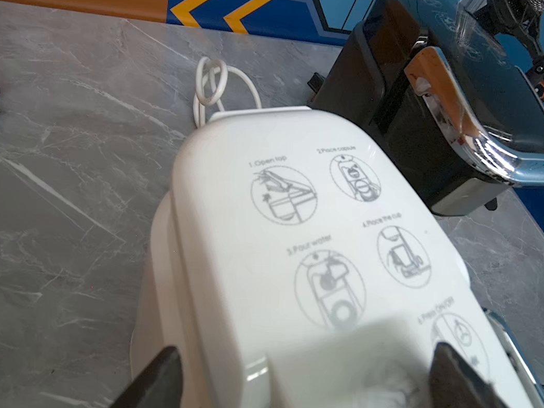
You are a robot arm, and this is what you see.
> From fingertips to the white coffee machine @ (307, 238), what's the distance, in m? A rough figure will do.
That's about 0.03 metres.
